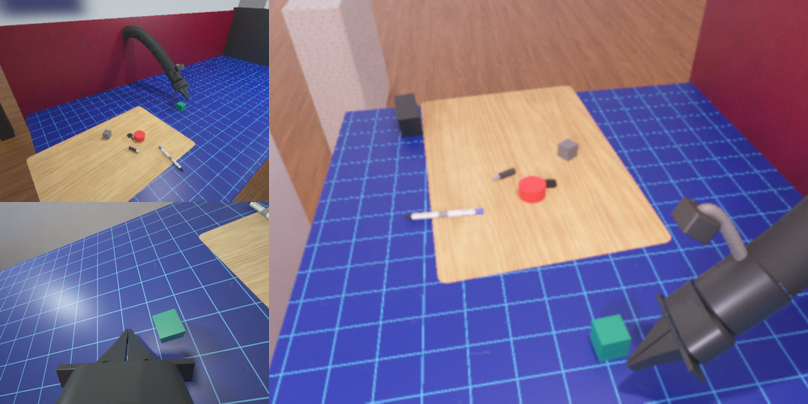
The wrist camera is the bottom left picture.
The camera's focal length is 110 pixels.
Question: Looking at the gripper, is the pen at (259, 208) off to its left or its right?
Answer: Right

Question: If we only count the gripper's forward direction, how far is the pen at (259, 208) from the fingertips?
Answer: 169 millimeters

